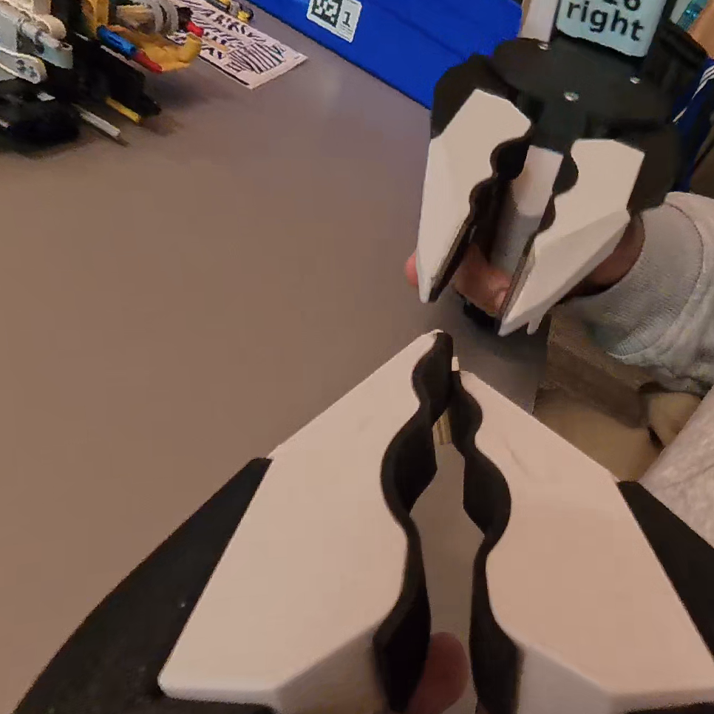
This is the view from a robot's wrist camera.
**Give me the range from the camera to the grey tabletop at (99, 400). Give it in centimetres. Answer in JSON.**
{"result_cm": 20.3}

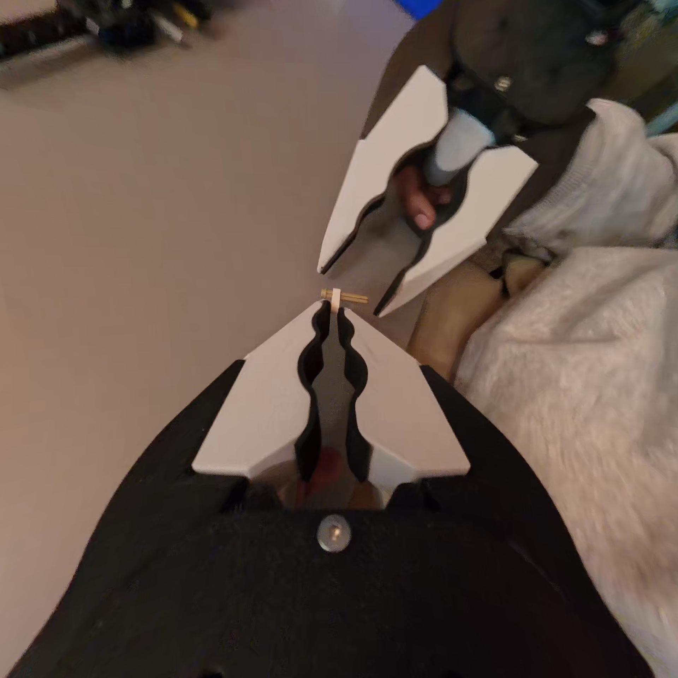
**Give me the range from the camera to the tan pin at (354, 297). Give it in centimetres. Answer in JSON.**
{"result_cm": 15.4}

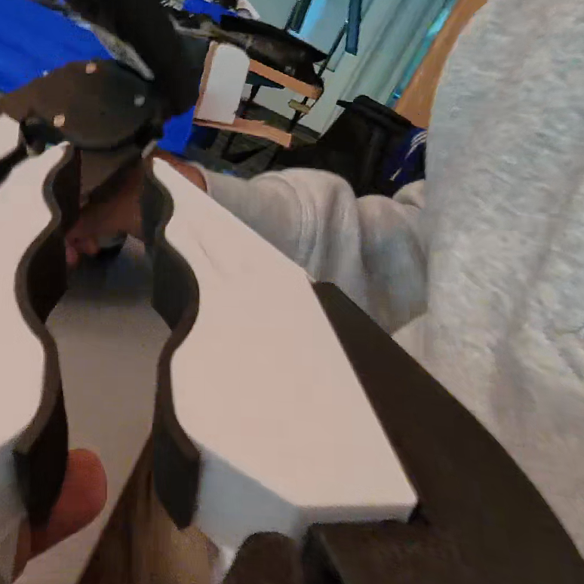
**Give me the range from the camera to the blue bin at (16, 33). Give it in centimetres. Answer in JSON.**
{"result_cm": 55.7}

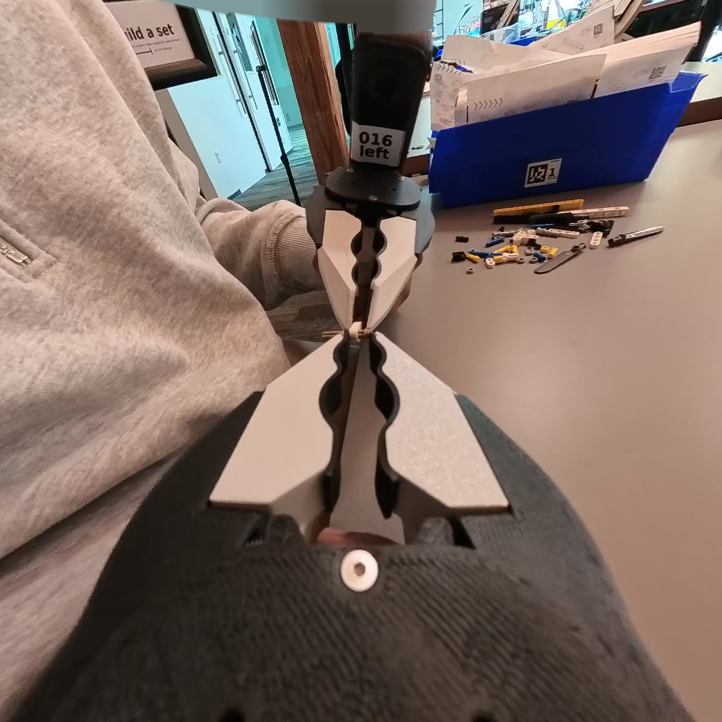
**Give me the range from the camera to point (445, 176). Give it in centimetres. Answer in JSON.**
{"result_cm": 43.1}

